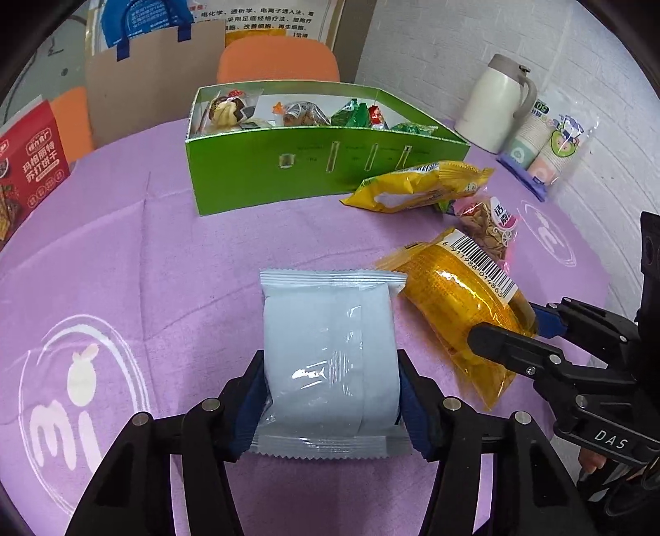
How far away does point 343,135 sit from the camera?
0.551 feet

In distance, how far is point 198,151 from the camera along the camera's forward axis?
0.135 metres

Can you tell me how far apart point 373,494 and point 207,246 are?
0.189m

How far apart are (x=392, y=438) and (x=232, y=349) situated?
0.097m

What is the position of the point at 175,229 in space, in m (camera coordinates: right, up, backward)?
(-0.124, 0.048, -0.170)

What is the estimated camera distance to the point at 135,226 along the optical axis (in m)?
0.164

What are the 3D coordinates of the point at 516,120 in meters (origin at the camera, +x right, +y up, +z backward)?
(0.415, 0.380, -0.359)

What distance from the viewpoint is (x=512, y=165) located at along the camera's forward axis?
16.11 inches

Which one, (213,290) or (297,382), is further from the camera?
(213,290)

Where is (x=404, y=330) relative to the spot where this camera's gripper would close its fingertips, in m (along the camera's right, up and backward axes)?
(0.047, 0.009, -0.027)

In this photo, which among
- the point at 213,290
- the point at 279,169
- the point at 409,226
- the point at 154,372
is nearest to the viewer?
the point at 154,372

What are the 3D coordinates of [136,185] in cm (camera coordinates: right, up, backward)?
(-20.6, 11.0, -19.3)

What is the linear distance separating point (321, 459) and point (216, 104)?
0.275 m

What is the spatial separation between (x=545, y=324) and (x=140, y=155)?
44.7 cm

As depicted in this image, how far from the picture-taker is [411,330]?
0.158m

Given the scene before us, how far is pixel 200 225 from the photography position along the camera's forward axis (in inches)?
6.93

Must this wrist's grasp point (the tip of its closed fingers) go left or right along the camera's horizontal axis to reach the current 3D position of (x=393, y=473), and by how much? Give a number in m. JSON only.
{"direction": "right", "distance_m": 0.033}

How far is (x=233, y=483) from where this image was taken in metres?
0.091

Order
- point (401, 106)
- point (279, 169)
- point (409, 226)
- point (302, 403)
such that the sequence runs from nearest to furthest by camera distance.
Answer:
point (302, 403), point (279, 169), point (409, 226), point (401, 106)

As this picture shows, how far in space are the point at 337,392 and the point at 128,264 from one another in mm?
173

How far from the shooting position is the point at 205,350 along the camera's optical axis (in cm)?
12.7

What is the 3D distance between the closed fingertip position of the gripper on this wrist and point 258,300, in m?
0.056

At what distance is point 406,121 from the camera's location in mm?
293

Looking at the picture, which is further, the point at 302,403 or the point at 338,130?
the point at 338,130

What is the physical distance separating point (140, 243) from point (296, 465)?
7.45 inches

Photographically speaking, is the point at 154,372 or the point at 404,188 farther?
the point at 404,188

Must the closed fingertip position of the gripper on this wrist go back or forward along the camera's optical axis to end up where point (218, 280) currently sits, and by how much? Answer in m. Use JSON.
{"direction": "forward", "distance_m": 0.022}
